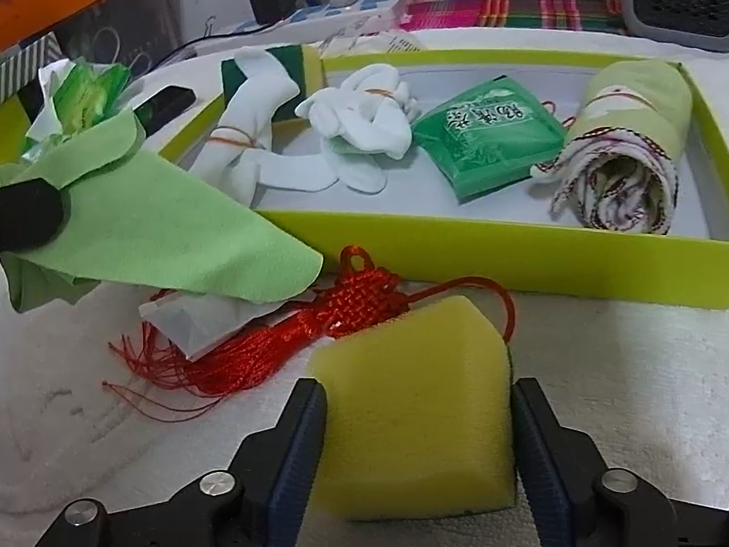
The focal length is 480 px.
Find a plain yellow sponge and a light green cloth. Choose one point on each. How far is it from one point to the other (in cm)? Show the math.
Plain yellow sponge: pixel (417, 430), depth ~ 9.8 cm
Light green cloth: pixel (142, 221), depth ~ 11.7 cm
Difference in the image plane ~ 9.0 cm
Depth difference = 11.7 - 9.8 = 1.9 cm
Total distance = sqrt(difference in the image plane**2 + depth difference**2) = sqrt(9.0**2 + 1.9**2) = 9.2 cm
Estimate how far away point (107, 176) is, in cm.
11.1
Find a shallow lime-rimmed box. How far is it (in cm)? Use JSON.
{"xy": [417, 231], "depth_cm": 15.0}
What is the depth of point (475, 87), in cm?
23.5
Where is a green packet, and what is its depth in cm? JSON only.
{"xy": [485, 137], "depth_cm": 19.5}
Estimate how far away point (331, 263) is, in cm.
17.1
